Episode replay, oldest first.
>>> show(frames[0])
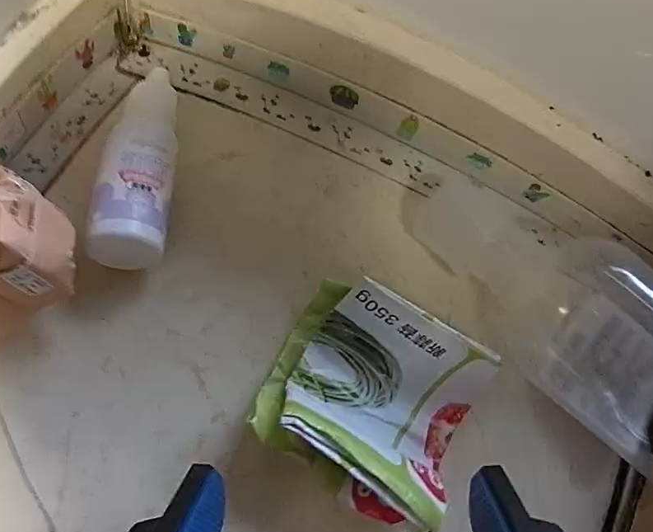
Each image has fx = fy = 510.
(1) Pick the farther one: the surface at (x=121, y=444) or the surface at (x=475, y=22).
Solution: surface at (x=475, y=22)
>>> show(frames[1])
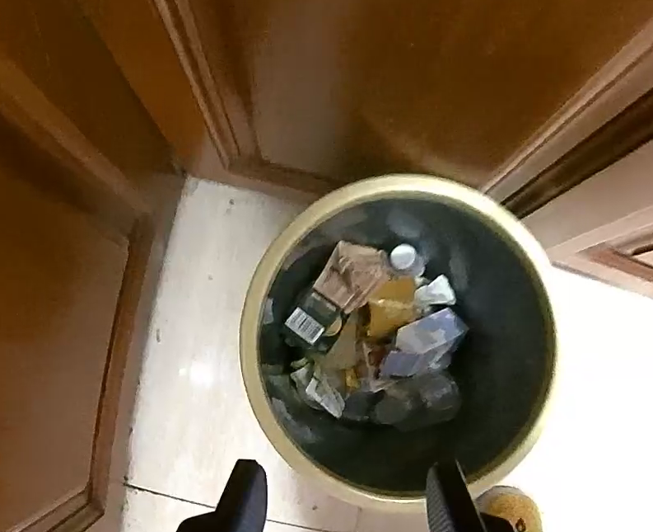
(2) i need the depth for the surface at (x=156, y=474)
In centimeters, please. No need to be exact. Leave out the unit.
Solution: 58
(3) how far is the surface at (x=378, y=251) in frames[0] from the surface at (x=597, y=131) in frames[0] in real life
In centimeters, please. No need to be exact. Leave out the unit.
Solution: 12
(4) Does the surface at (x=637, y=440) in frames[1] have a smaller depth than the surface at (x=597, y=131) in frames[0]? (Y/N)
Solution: N
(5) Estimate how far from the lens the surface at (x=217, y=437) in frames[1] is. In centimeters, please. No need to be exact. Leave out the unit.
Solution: 59
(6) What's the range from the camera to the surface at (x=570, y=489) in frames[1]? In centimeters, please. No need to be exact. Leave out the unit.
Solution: 57
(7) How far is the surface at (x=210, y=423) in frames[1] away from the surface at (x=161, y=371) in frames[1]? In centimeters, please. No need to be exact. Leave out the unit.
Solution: 9
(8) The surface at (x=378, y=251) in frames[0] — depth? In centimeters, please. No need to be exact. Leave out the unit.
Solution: 18
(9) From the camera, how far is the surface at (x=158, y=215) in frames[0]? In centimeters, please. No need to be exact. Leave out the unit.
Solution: 16
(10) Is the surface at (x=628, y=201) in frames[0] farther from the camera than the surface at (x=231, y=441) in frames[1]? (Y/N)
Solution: N
